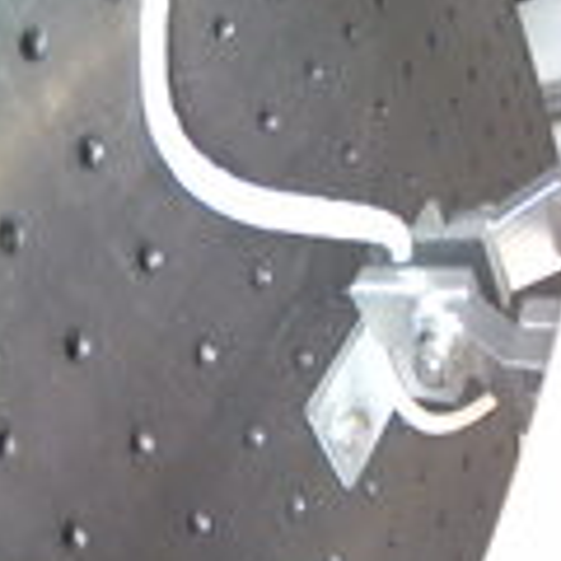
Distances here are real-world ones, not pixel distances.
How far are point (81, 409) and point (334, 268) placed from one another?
8.8 centimetres

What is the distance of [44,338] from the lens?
0.356ft

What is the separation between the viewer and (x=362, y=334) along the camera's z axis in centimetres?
16.8

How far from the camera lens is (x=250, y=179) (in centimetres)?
14.5

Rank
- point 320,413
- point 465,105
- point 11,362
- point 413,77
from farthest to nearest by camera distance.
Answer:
point 465,105 → point 413,77 → point 320,413 → point 11,362

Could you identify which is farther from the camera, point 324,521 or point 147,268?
point 324,521

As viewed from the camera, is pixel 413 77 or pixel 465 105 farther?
pixel 465 105

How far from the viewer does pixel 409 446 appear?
0.617ft

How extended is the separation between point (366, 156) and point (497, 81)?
11.9 centimetres

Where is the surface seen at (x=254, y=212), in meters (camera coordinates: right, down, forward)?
(-0.007, -0.014, 0.134)

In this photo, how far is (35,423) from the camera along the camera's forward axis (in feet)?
0.349

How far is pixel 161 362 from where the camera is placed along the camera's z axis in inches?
4.99

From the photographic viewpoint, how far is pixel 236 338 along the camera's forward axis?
14.1cm

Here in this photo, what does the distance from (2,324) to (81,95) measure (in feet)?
0.152

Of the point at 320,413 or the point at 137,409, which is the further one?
the point at 320,413

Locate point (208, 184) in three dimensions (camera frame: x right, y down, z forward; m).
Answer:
(-0.019, -0.019, 0.130)

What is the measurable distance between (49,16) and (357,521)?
155 millimetres

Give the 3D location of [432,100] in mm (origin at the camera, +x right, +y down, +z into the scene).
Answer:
(65, -58, 203)

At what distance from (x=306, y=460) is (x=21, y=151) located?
4.26 inches

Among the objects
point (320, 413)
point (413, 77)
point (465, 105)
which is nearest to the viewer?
point (320, 413)

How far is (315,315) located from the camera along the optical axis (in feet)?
0.524

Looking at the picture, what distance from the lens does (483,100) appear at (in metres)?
0.232

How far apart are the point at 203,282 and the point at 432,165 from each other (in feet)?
0.370
